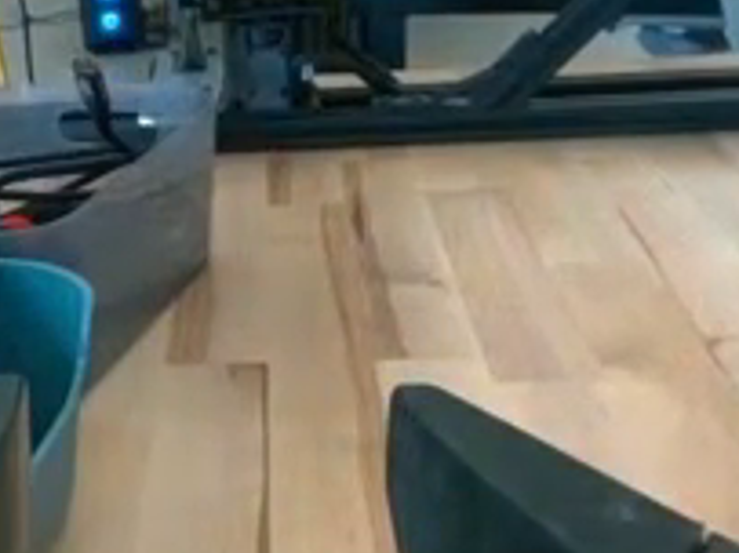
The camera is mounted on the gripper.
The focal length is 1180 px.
more remote of the blue bin @ (16, 347) and the surface at (311, 307) = The surface at (311, 307)
more remote of the surface at (129, 234) and the surface at (529, 478) = The surface at (129, 234)
more remote of the surface at (347, 420) and the surface at (587, 245) = The surface at (587, 245)
d(the surface at (445, 303), the blue bin @ (16, 347)) = 7.6 inches
the surface at (445, 303) range from camera = 19.7 inches
the surface at (689, 307) z-depth = 19.9 inches
